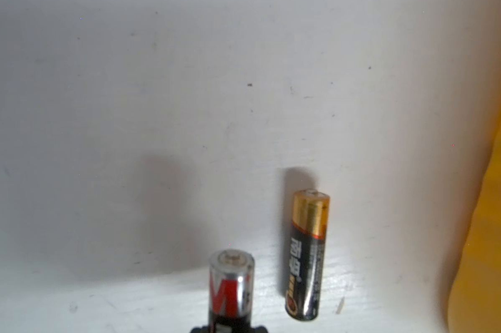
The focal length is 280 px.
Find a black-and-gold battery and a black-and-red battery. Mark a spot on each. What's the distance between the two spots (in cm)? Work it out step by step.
Black-and-gold battery: at (307, 254), depth ≈ 10.6 cm
Black-and-red battery: at (230, 302), depth ≈ 7.8 cm
Difference in the image plane ≈ 3.0 cm
Depth difference = 10.6 - 7.8 = 2.8 cm
Distance = √(difference in the image plane² + depth difference²) = √(3.0² + 2.8²) = 4.1 cm
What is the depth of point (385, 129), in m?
0.112
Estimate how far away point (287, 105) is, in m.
0.107
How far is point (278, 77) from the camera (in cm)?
10.5
